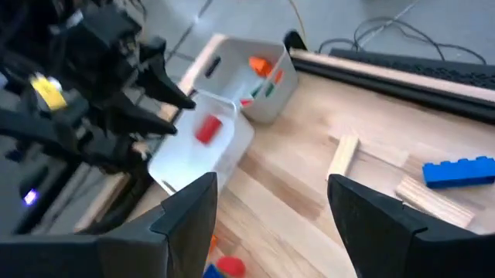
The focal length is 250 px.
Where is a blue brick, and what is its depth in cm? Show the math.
Position in the image: (465, 173)
Endpoints: (458, 160), (461, 186)
Apparent span = √((461 - 458)² + (186 - 160)²) = 26 px
True span ≈ 3.0 cm
Depth = focal length · true span / apparent span = 250 · 3.0 / 26 = 28.8 cm
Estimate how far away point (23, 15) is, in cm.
23.2
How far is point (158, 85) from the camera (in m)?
0.322
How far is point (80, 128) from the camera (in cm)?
26.2
